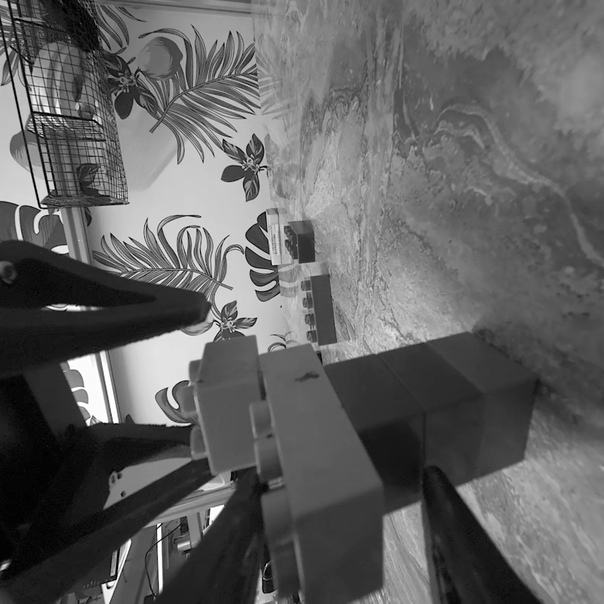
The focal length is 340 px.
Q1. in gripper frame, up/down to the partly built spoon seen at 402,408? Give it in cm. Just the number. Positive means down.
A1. -2.2

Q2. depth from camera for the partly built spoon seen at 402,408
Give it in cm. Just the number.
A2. 9.0

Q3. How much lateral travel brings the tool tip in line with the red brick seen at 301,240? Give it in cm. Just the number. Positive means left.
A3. 5.3

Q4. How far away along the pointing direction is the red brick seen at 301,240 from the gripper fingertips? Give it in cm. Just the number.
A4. 28.5

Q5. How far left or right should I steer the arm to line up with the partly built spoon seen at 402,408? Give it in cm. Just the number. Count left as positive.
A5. -1.4

